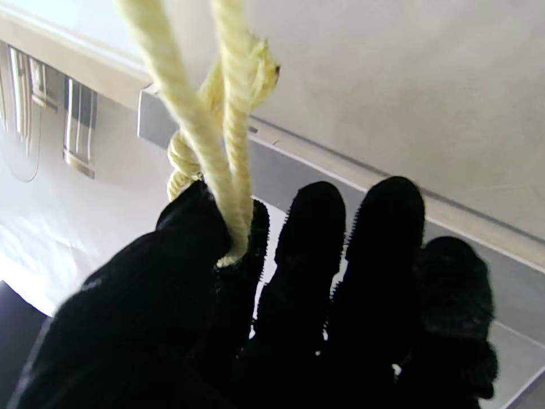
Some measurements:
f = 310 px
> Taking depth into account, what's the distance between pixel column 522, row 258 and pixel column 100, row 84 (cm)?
Around 36.0 cm, point to point.
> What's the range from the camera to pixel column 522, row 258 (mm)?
The camera is 178 mm from pixel column 522, row 258.
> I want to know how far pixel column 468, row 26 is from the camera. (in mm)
162 mm, roughly.
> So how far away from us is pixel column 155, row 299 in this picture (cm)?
Approximately 6.2 cm.
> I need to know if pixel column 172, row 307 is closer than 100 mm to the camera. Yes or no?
Yes.
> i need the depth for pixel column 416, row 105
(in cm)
That's 18.4 cm.
